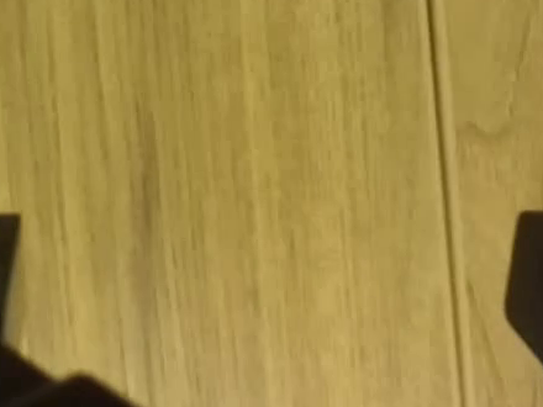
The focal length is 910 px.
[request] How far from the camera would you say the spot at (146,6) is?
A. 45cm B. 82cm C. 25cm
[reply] C.
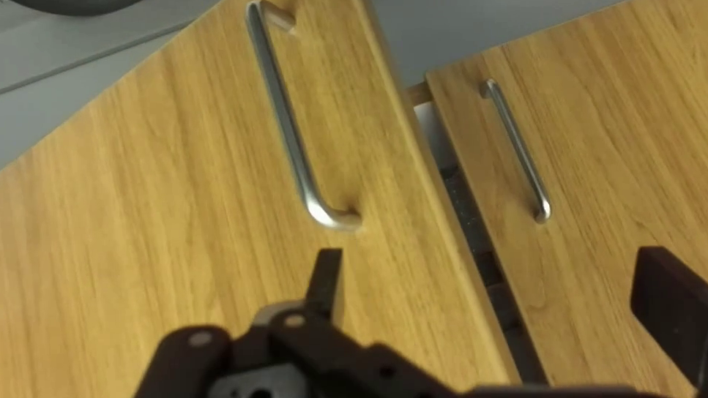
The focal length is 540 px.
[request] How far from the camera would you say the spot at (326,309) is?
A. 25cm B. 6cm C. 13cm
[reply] C.
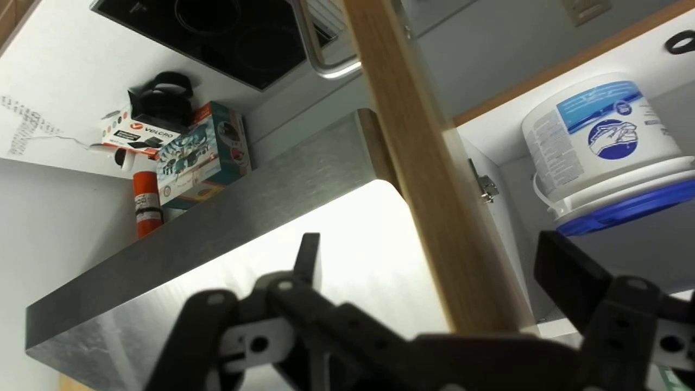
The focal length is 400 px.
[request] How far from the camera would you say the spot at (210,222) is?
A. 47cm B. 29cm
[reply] A.
